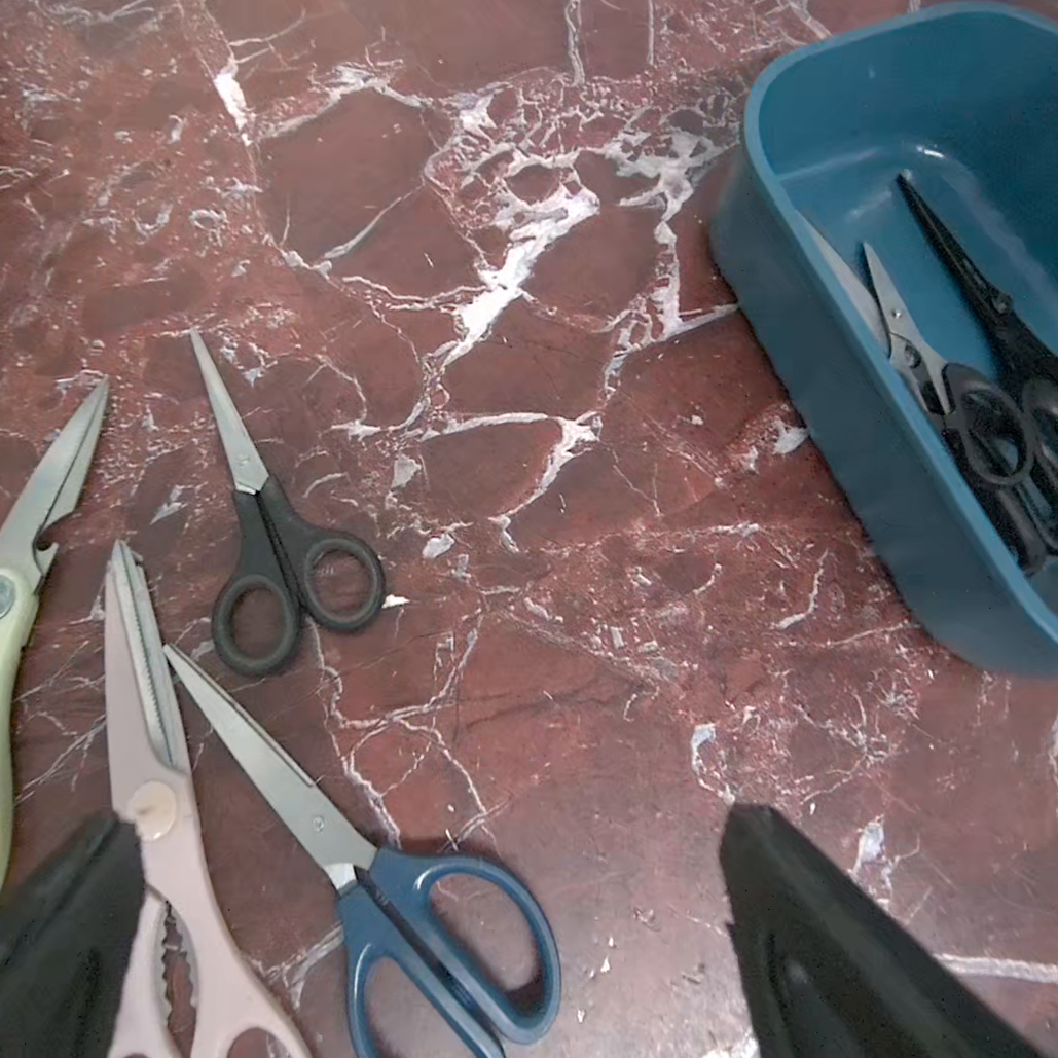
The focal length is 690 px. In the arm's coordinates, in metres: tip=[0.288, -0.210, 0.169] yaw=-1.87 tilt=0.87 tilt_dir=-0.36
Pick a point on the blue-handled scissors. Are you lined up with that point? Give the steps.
Blue-handled scissors: at (386, 882)
Spot straight below the gripper: (397, 785)
Gap right in the picture ≈ -0.003 m
Gap up in the picture ≈ -0.026 m
Picture right, in the arm's axes = (cos(yaw), sin(yaw)) = (cos(-1.87), sin(-1.87)) = (-0.295, -0.956)
Picture up, in the arm's axes = (-sin(yaw), cos(yaw)) = (0.956, -0.295)
Move = gap right × picture right + gap up × picture up = -0.003 × (-0.295, -0.956) + (-0.026) × (0.956, -0.295) = (-0.024, 0.011) m
New position = tip + move = (0.288, -0.210) + (-0.024, 0.011) = (0.264, -0.199) m
Distance to move = √((-0.024)² + 0.011²) = 0.026 m
Lined up (within 0.02 m)? 0.026 ≥ 0.02, so no
